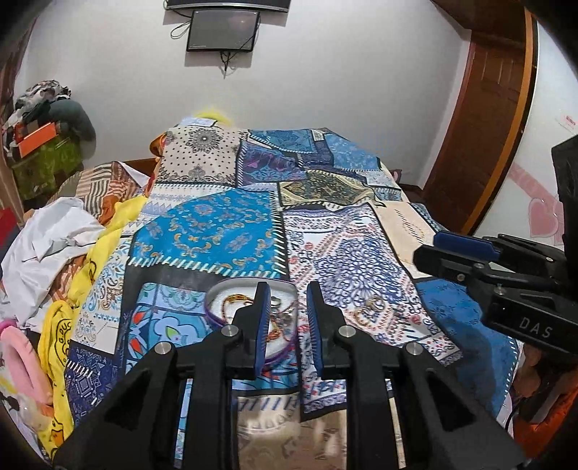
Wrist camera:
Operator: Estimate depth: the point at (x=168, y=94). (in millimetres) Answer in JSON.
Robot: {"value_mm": 1033}
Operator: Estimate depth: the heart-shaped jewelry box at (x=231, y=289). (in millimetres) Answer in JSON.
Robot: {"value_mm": 227}
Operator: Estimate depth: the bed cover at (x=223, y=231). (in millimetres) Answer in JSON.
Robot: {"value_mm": 322}
